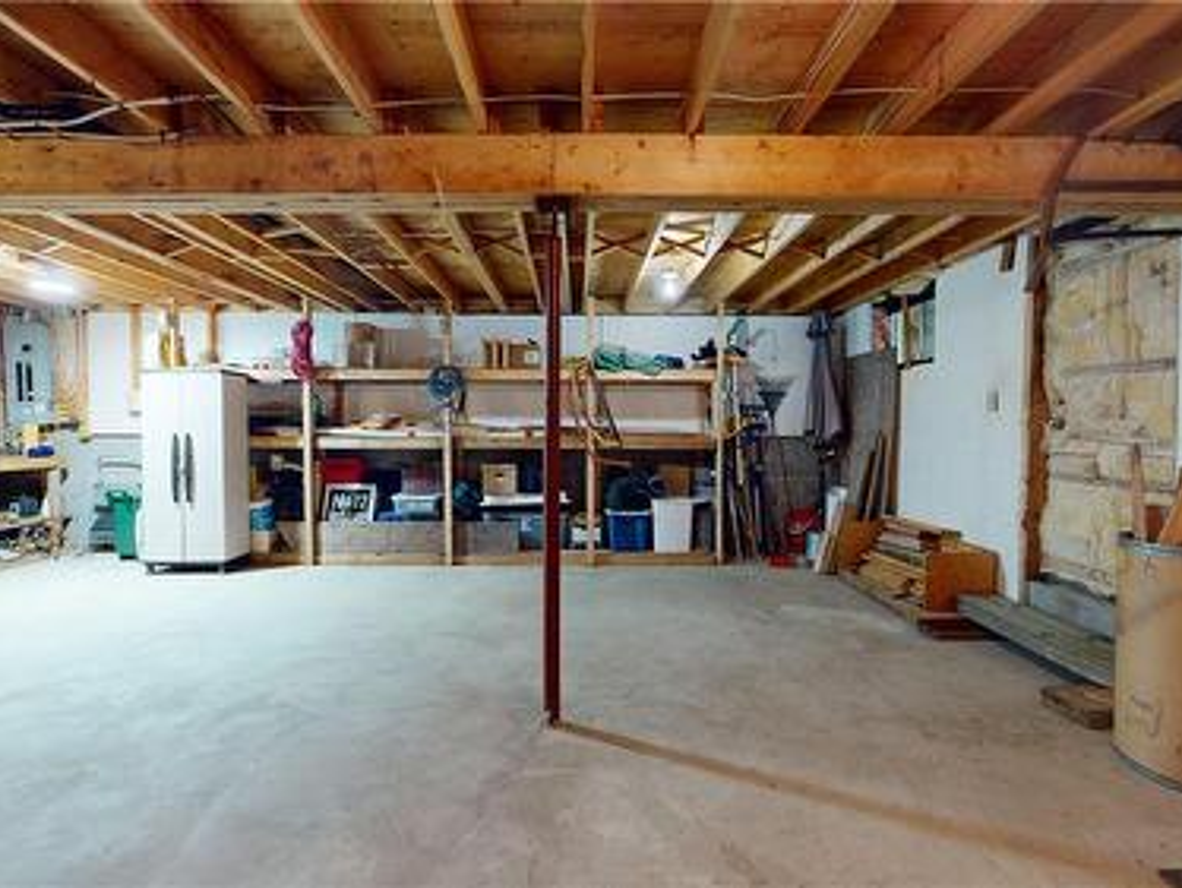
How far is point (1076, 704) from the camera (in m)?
3.047
